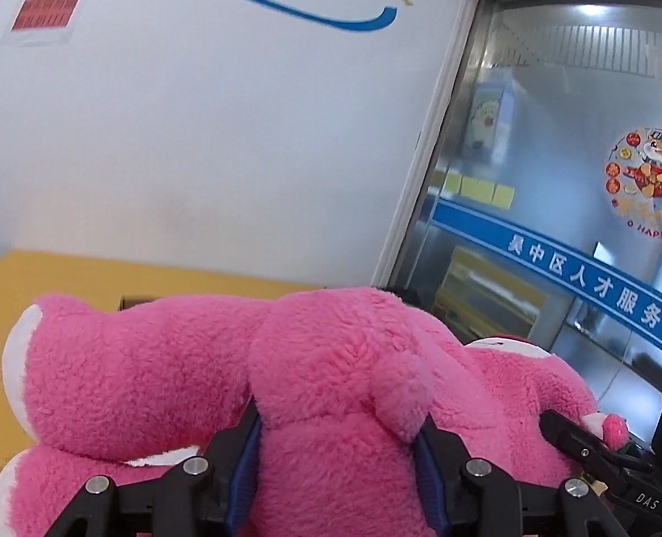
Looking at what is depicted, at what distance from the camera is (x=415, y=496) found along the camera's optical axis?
80 millimetres

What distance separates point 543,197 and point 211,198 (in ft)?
3.25

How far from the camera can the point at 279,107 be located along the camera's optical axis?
96.2 centimetres

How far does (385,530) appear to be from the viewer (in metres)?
0.08

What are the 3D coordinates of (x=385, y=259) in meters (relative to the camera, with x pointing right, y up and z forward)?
(0.209, 0.038, 1.313)

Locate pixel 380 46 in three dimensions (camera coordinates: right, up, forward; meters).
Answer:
(0.163, 0.773, 0.993)

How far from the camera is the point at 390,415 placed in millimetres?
86

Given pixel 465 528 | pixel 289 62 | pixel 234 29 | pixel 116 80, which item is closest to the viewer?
pixel 465 528

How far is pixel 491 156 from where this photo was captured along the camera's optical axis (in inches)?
41.59

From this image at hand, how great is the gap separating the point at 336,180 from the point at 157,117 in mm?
612

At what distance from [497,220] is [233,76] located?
0.92m

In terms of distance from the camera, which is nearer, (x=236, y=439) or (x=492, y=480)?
(x=492, y=480)

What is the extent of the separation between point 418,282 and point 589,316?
0.70 m

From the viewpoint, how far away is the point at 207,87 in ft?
2.79

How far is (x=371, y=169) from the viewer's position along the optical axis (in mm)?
1160

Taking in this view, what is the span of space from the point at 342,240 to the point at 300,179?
0.896ft

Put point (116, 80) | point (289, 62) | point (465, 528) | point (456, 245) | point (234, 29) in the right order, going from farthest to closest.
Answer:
1. point (456, 245)
2. point (289, 62)
3. point (234, 29)
4. point (116, 80)
5. point (465, 528)

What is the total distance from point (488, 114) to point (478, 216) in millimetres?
402

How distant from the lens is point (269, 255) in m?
1.13

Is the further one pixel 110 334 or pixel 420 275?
pixel 420 275

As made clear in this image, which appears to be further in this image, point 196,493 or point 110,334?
point 110,334

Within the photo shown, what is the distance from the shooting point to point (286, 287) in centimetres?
112.6

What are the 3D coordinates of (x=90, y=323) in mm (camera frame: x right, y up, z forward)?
(-104, -20, 120)
